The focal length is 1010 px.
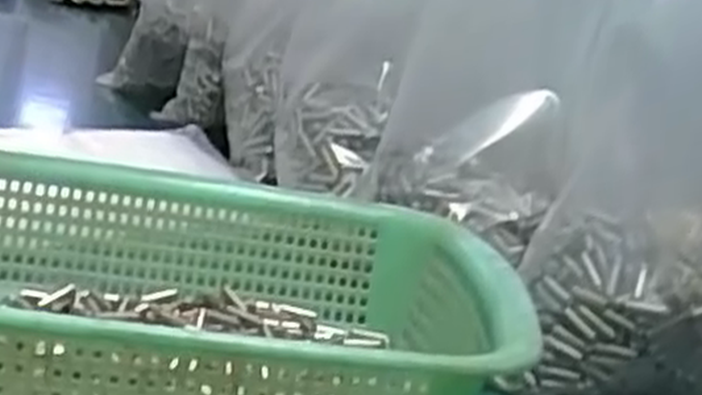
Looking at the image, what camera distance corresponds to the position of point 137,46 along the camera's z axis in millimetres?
983

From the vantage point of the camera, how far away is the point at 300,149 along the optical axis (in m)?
0.686

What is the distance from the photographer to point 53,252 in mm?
535

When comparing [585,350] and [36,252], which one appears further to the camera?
[36,252]

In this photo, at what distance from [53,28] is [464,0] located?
102.9 cm

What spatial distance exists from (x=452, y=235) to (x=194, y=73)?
1.496 feet

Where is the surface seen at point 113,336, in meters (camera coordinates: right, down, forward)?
(-0.075, 0.044, 0.321)

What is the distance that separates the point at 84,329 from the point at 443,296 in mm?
222

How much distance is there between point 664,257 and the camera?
488 mm

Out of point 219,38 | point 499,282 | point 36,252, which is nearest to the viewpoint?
point 499,282

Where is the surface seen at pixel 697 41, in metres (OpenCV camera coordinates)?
(0.164, -0.074, 0.475)

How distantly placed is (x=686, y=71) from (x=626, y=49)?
0.031m

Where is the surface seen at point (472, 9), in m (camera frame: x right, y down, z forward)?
(0.077, -0.120, 0.646)

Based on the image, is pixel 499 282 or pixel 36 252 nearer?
pixel 499 282

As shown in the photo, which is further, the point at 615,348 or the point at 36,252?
the point at 36,252

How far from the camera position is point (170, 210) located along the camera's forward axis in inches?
20.84

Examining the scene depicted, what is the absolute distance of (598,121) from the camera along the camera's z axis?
0.524 meters

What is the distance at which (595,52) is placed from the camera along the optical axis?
0.519m

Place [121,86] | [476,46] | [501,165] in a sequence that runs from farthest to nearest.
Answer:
[121,86]
[476,46]
[501,165]

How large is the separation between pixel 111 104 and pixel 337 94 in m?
0.394

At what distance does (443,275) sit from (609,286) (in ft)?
0.266

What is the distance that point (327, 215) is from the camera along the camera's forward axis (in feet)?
1.764

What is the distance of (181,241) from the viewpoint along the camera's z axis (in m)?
0.537
